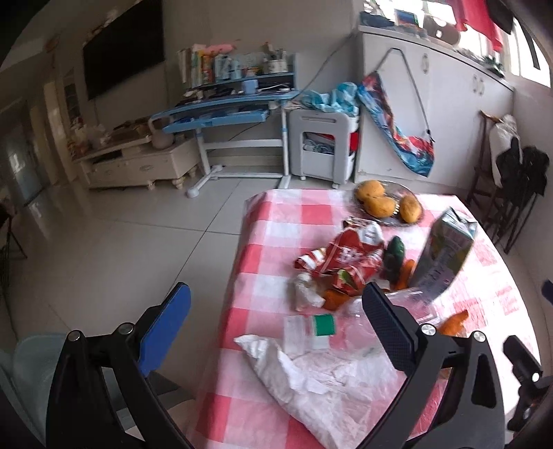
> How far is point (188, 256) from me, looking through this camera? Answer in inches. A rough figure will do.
37 in
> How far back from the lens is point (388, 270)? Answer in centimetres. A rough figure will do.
25 cm
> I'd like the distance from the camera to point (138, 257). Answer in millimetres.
931 mm
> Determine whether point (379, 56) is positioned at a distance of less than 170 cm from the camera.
Yes
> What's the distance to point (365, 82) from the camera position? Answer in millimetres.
861 mm
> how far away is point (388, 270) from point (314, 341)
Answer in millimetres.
147 mm
